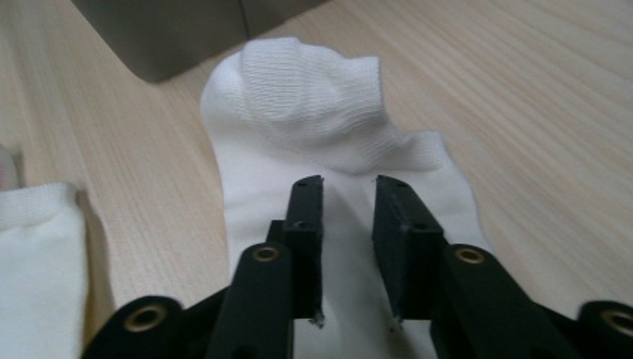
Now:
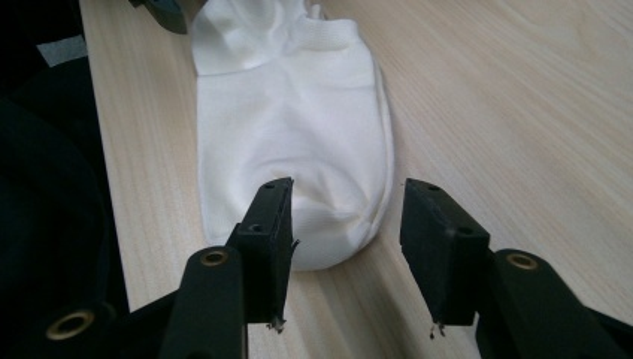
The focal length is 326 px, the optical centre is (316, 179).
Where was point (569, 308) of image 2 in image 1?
on the gripper
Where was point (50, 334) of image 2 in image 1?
on the gripper
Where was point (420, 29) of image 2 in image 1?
[184, 159]
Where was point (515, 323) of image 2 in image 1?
on the gripper
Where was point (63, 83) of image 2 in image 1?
out of view
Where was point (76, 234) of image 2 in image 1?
out of view
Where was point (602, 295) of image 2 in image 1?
out of view
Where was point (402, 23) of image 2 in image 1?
[163, 149]
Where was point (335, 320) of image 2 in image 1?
out of view
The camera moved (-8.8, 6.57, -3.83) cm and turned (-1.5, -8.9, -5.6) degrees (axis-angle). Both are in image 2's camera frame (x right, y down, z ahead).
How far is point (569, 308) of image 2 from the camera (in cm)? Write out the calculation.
Same point in image 1: it moves with the camera, so can't triangulate
Estimated depth ≈ 5.3 cm
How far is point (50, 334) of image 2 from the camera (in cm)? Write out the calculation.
Same point in image 1: it moves with the camera, so can't triangulate
Estimated depth ≈ 5.2 cm
